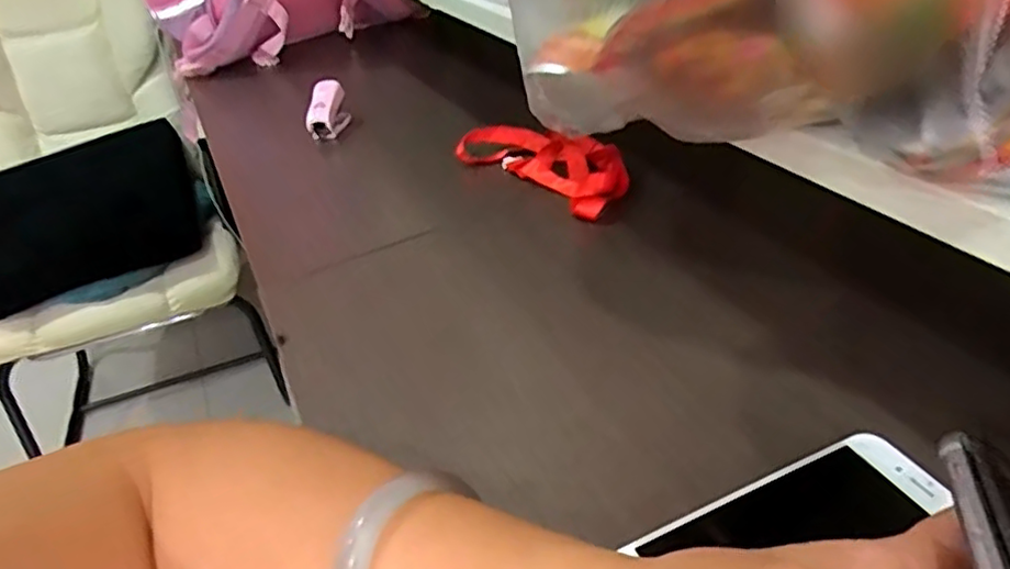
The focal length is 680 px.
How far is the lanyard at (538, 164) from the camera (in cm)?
52.6
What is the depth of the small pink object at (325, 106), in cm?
66.0
